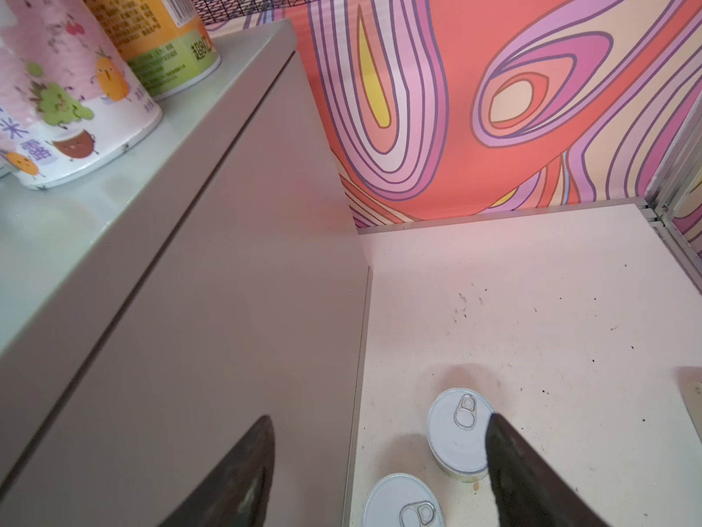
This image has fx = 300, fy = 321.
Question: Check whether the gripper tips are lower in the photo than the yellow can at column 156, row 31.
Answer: Yes

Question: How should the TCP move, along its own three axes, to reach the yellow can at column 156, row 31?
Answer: Left 0.125 m / up 0.123 m / forward 0.152 m

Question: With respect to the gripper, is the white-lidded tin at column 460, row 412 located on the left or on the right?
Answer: Right

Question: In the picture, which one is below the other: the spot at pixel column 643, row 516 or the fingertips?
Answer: The spot at pixel column 643, row 516

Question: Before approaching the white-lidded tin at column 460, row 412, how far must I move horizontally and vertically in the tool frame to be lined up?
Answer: Right 0.092 m / down 0.183 m

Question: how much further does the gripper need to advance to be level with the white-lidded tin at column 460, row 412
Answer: 0.147 m

